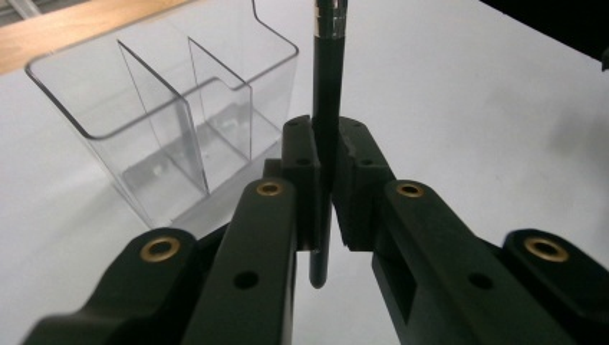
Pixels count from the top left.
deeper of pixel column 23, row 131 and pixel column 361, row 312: pixel column 23, row 131
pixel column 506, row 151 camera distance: 11.6 in
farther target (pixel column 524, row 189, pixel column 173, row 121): pixel column 524, row 189
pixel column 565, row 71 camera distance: 15.1 in
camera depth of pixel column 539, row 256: 2.4 in
